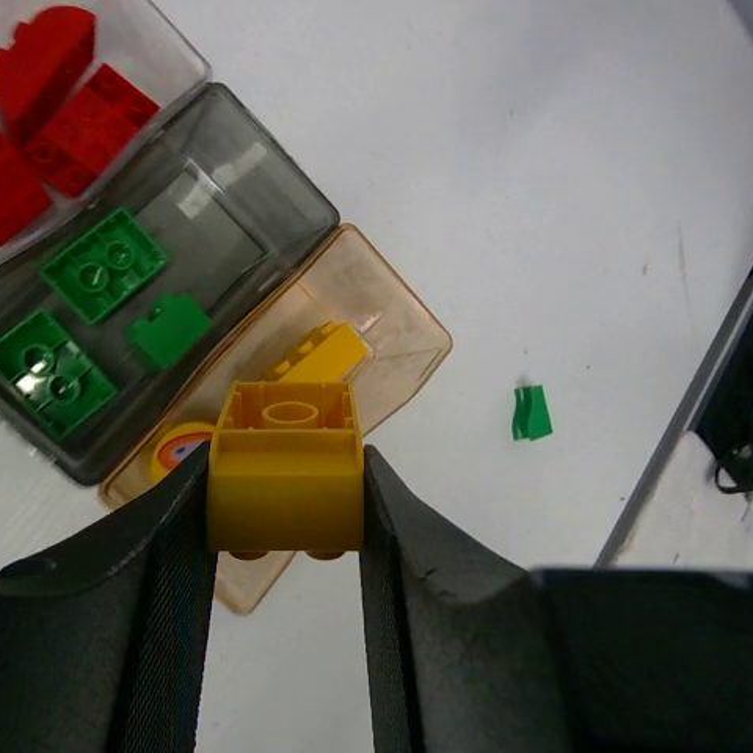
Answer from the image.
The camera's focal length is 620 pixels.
**Question:** Moving the amber container at (399, 336) toward the loose green lego at (531, 413): is that a move to the left or to the right in this view?
1: right 2: left
**Answer:** 1

**Question:** Toward which side of the frame must the smoky grey container at (242, 201) be moved to get to the loose green lego at (531, 413)? Choose left or right.
1: left 2: right
**Answer:** 2

**Question:** Is the 0.053 m opening of the gripper too small for the yellow lego at (284, 494)?
1: No 2: Yes
**Answer:** 1

**Question:** If the yellow lego at (284, 494) marks the destination, how far should the amber container at (399, 336) travel left/right, up/down and forward/back as the camera sees it?
1: right 0.050 m, down 0.045 m and back 0.202 m 2: right 0.050 m, up 0.045 m and back 0.202 m 3: left 0.050 m, up 0.045 m and back 0.202 m 4: left 0.050 m, down 0.045 m and back 0.202 m
**Answer:** 4

